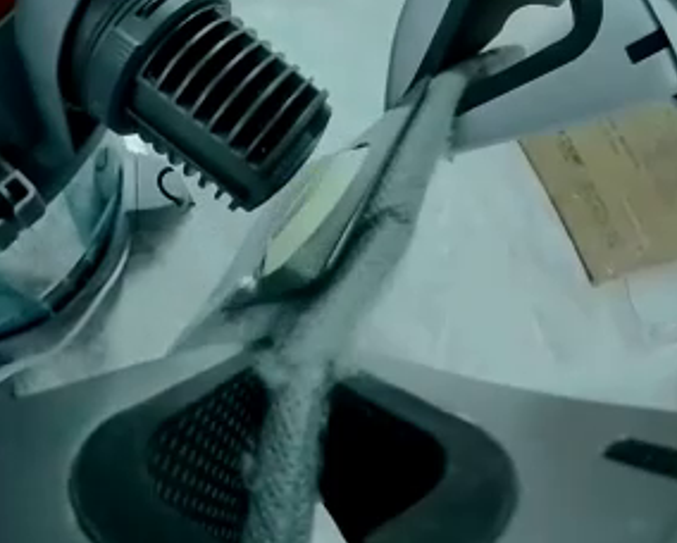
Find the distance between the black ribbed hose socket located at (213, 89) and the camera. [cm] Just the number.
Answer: 9.0
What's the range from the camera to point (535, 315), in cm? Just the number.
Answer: 77.2
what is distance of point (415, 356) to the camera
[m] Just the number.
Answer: 0.590
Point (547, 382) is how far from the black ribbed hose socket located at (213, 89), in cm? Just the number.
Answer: 85.8
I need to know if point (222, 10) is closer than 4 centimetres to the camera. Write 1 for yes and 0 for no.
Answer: 0
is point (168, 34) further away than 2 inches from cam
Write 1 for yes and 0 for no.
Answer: 1
